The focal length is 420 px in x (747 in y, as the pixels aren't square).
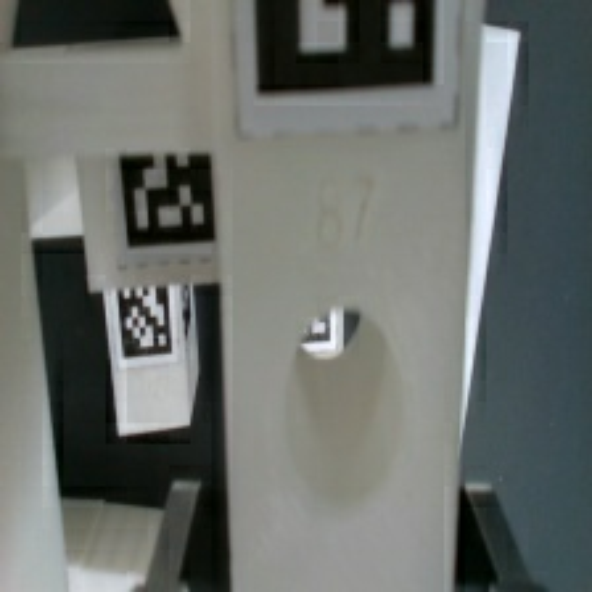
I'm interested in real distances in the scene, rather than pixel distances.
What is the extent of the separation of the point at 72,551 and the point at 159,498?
42 millimetres

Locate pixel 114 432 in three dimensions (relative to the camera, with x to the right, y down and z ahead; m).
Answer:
(-0.095, 0.041, 0.215)

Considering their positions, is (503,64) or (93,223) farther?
(503,64)

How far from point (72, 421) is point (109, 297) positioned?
0.229 ft

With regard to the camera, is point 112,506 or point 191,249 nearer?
point 191,249

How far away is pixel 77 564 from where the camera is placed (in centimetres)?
19.9

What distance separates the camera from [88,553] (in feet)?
0.667

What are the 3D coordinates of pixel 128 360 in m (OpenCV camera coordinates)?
(-0.071, 0.016, 0.172)

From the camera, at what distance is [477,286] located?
17.3cm

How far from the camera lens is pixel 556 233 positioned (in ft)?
0.668

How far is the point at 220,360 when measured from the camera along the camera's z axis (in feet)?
0.691

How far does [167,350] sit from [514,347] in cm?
16.9

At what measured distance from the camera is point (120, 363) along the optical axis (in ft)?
0.565

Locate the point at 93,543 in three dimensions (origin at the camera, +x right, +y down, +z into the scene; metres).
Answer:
(-0.102, 0.070, 0.207)

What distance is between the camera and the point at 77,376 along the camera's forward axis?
0.209 m

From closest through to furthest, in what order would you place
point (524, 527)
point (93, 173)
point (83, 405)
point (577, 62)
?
point (93, 173) → point (577, 62) → point (83, 405) → point (524, 527)

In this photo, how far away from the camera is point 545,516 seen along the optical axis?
0.234 metres

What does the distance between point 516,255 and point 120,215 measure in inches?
7.23

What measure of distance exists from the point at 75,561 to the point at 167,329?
0.087 metres

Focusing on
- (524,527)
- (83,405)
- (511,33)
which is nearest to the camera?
(511,33)

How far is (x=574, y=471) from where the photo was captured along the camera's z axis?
229mm

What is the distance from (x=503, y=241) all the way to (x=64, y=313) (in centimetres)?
21.3

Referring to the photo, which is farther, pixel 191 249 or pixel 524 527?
pixel 524 527
